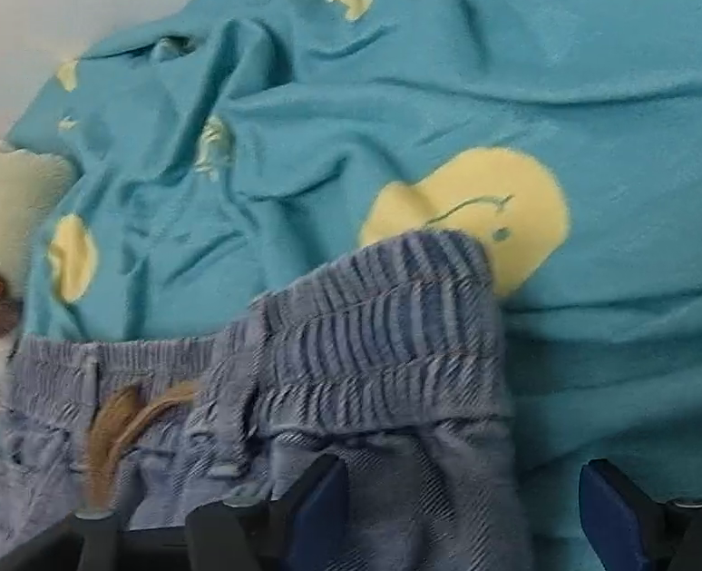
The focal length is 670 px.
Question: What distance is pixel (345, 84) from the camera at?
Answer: It's 25.3 centimeters away.

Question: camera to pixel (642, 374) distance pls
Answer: It's about 14.8 centimeters away.

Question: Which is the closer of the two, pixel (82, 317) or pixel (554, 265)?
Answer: Should be pixel (554, 265).

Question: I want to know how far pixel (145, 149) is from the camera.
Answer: Close to 35.6 centimeters.

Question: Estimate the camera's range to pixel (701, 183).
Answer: It's 15.2 centimeters away.

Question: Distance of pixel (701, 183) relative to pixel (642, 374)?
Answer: ~5.1 centimeters

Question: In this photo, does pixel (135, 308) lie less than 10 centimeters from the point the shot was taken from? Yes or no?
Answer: no

